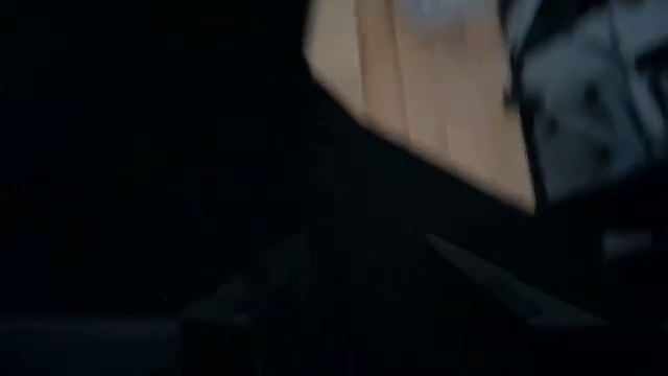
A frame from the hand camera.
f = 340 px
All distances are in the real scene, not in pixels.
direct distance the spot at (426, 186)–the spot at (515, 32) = 24 centimetres
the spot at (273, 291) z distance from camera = 7 centimetres
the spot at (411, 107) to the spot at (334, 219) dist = 14 centimetres
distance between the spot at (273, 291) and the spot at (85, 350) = 3 centimetres
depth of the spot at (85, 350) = 4 centimetres
